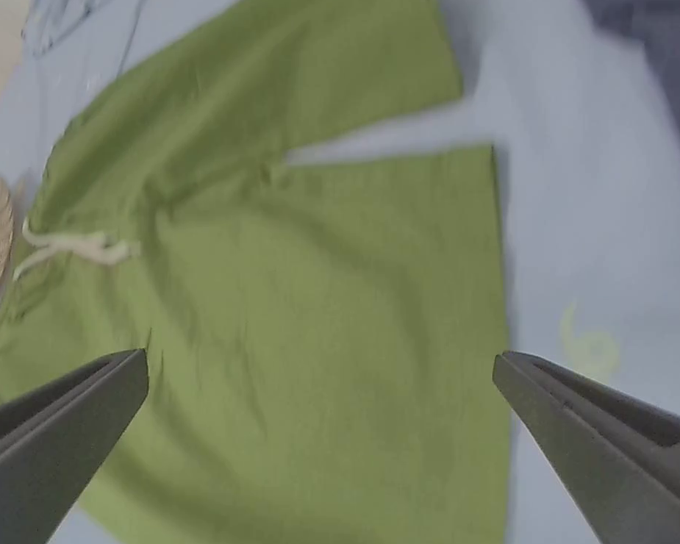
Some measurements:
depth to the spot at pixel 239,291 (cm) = 23
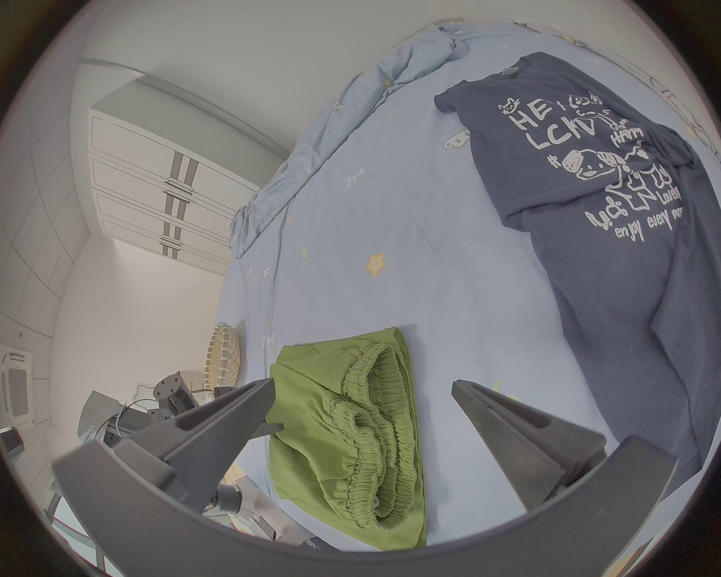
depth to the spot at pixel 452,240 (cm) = 21
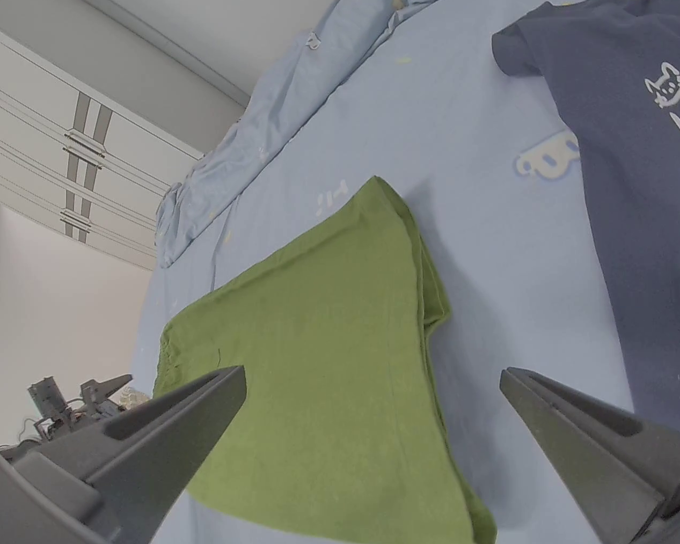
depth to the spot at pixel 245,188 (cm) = 57
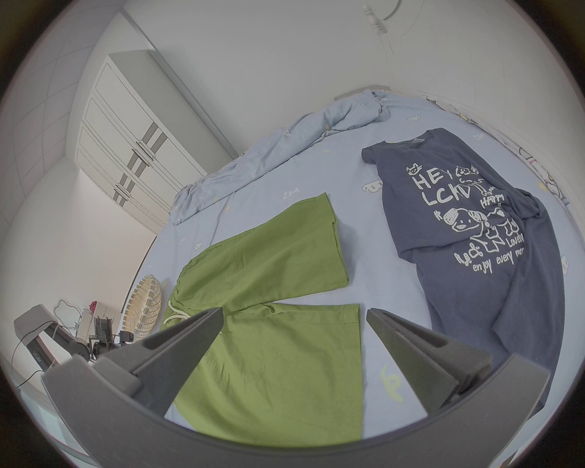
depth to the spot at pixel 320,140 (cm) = 60
